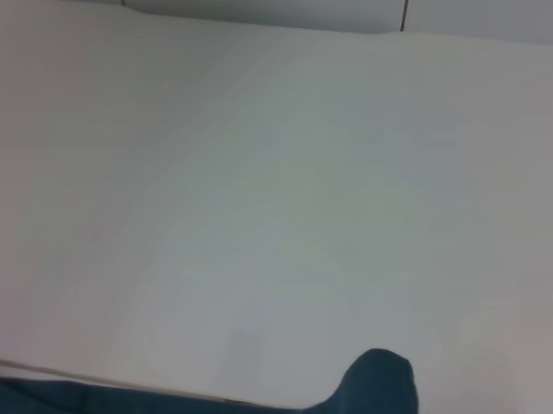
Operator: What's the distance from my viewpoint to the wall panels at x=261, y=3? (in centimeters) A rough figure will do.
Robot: 76 centimeters
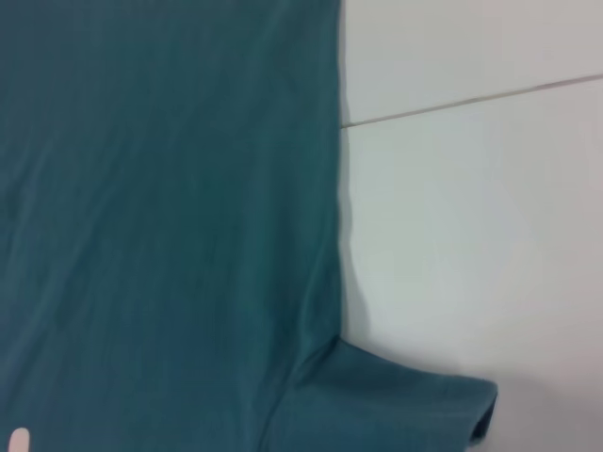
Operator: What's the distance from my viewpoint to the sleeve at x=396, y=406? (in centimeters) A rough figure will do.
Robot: 27 centimeters
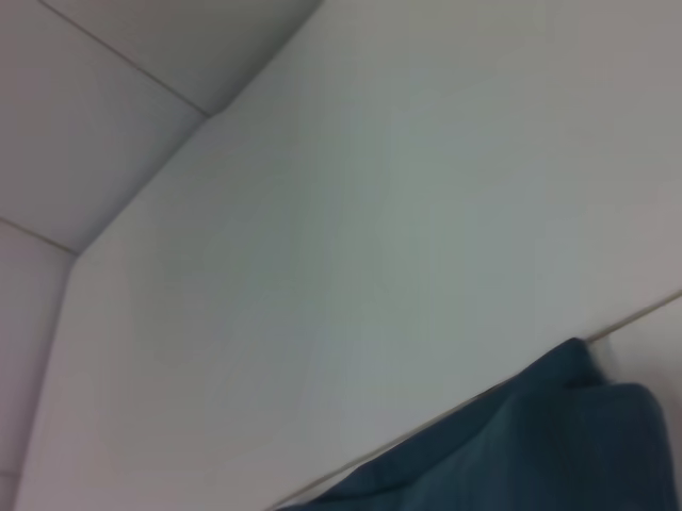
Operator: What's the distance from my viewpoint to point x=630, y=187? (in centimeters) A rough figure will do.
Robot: 35 centimeters
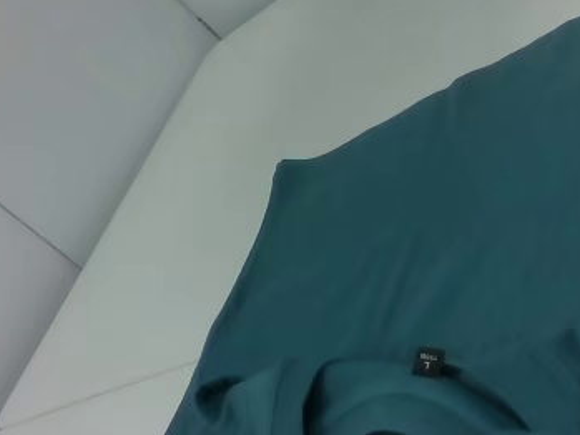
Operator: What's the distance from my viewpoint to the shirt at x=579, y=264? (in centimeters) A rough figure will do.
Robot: 47 centimeters
